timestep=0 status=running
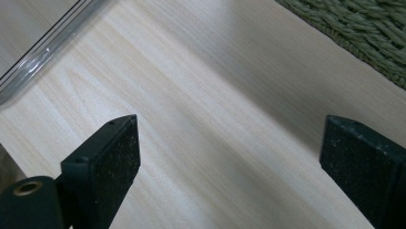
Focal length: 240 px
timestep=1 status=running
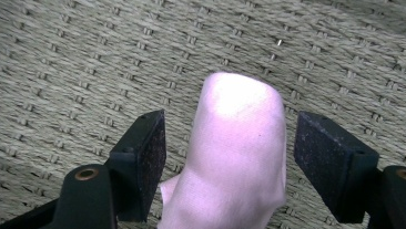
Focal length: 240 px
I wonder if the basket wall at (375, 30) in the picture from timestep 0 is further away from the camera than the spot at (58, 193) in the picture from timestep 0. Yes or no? yes
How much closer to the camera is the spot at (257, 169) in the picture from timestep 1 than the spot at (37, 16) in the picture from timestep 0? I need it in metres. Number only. 0.074
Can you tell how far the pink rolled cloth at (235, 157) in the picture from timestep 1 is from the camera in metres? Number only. 0.103
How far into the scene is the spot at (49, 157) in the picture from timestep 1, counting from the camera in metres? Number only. 0.156
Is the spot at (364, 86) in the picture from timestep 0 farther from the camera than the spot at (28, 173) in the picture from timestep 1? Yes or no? no
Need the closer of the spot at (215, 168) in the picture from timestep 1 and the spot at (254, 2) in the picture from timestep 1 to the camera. spot at (215, 168) in the picture from timestep 1
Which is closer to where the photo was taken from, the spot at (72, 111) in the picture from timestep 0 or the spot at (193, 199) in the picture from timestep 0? spot at (193, 199) in the picture from timestep 0
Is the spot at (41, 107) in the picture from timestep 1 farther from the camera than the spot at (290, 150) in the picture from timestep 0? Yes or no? yes
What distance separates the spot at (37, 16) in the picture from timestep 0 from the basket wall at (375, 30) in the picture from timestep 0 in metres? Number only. 0.216
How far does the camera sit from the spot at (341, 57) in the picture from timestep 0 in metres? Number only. 0.139
